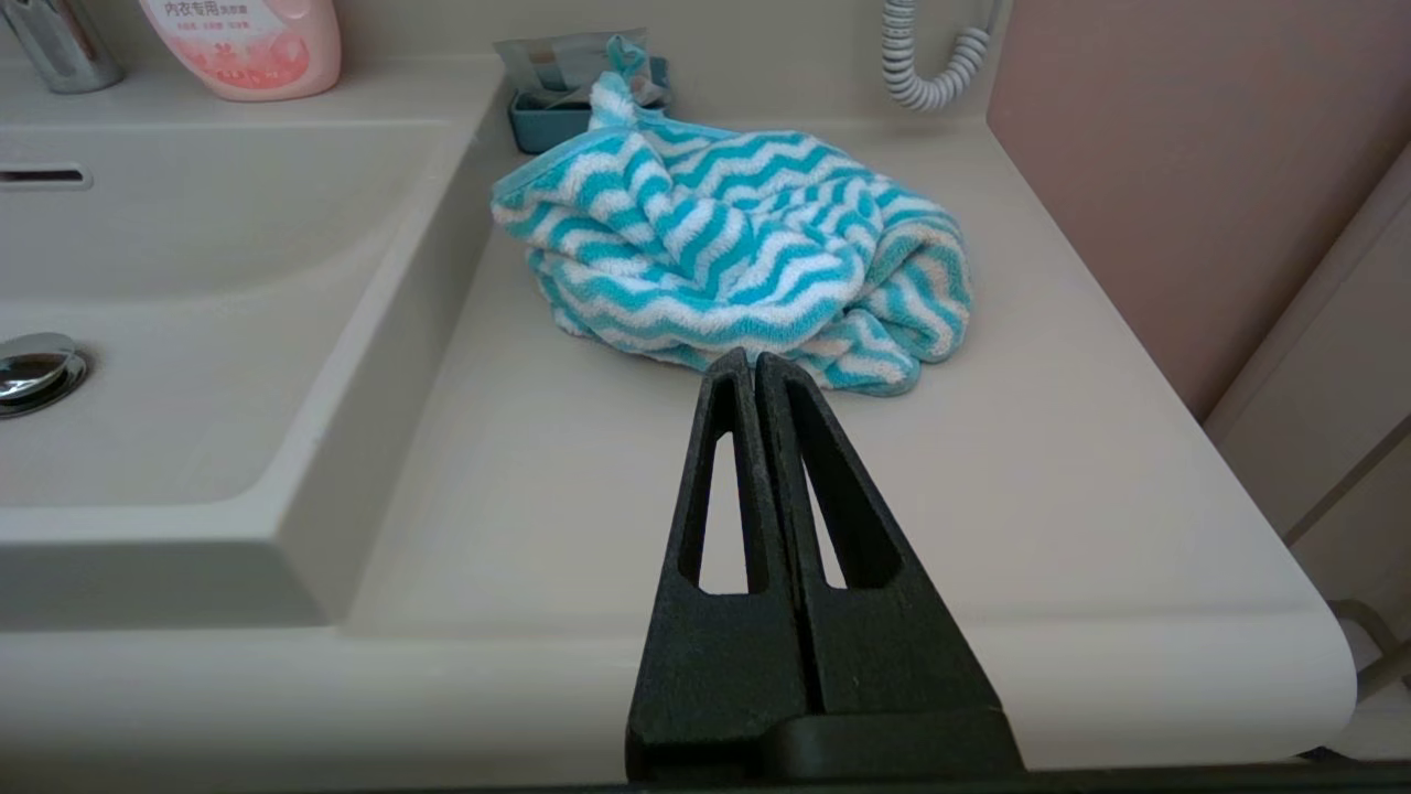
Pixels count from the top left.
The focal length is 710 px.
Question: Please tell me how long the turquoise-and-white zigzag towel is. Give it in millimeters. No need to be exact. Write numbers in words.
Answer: Two hundred thirty-four millimetres.

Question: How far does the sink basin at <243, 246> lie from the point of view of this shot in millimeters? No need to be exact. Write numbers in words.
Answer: Four hundred seventy-five millimetres.

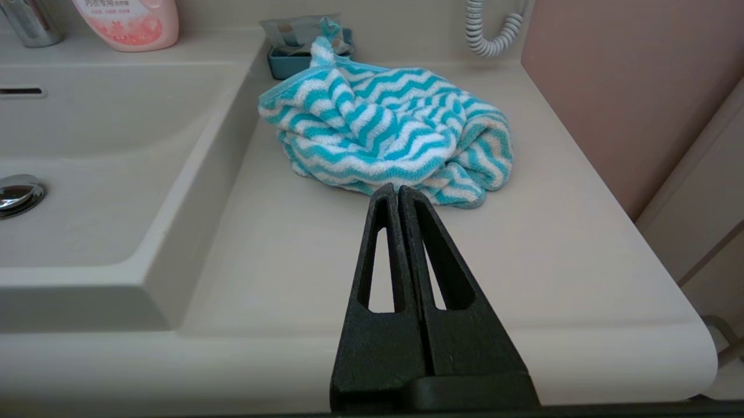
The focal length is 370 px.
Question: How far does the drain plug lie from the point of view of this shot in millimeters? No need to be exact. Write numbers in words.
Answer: Four hundred forty-three millimetres.

